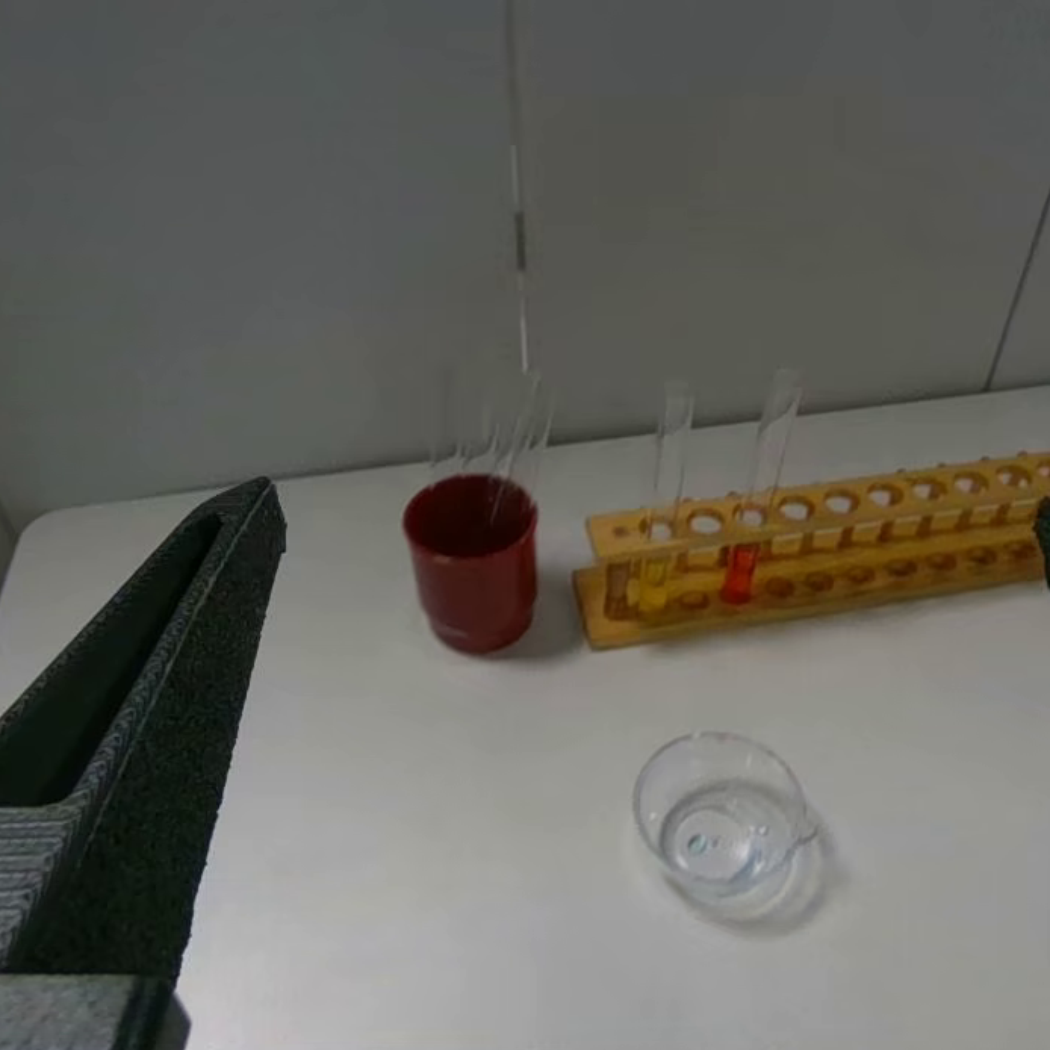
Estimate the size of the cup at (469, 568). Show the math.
Real span ~ 11.2 cm
Endpoints: (469, 474), (469, 652)
Span in pixels = 652 - 474 = 178 px
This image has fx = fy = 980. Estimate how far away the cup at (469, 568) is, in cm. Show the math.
Distance from the camera = focal length * real span / span in pixels = 980 * 11.2 / 178 = 61.7 cm
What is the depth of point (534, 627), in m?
0.634
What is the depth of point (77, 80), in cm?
55.5
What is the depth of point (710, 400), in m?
0.793
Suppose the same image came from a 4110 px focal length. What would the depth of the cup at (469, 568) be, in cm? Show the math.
Distance from the camera = focal length * real span / span in pixels = 4110 * 11.2 / 178 = 258.6 cm
